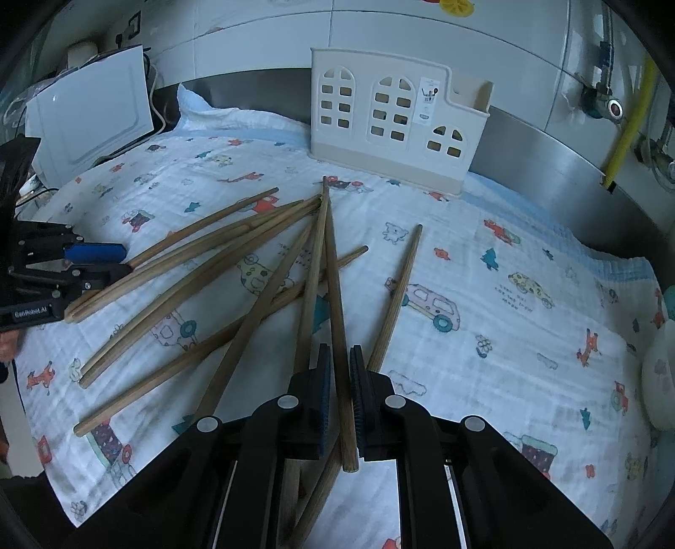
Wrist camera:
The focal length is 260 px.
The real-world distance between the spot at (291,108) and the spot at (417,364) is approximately 40.8 cm.
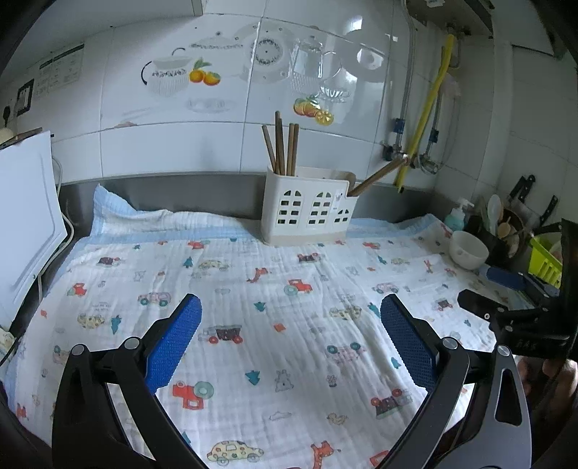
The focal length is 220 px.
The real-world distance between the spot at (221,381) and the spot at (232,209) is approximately 35.7 cm.
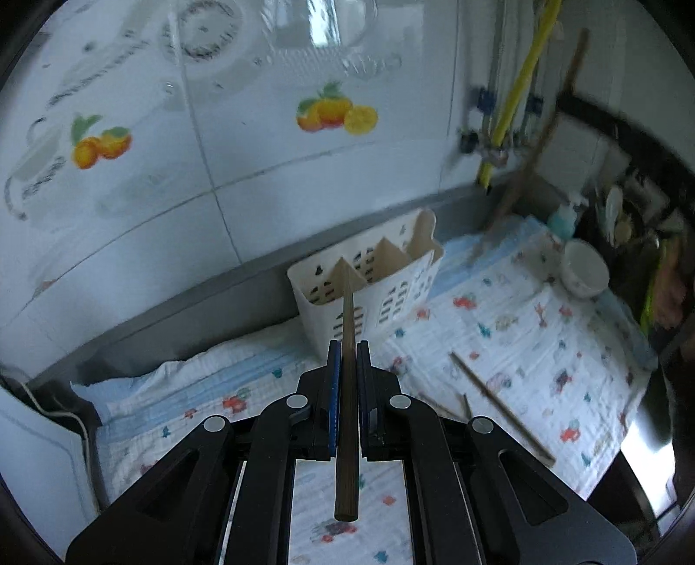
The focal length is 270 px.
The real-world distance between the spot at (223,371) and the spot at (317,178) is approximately 27.7 cm.
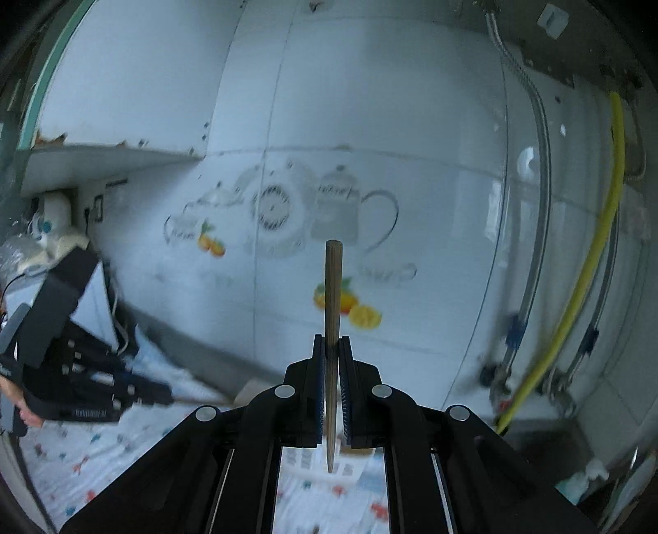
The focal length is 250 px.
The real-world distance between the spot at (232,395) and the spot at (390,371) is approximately 30.8 cm.
